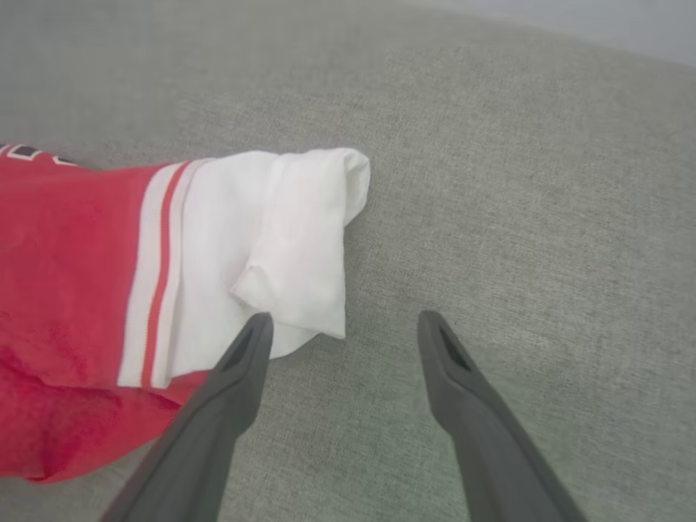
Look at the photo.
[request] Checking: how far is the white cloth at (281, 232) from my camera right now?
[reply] 13.5 centimeters.
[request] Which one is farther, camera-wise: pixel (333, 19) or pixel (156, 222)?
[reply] Pixel (333, 19).
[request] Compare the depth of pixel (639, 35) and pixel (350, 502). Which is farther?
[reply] Pixel (639, 35).
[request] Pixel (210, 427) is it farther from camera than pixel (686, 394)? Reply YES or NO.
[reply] NO.
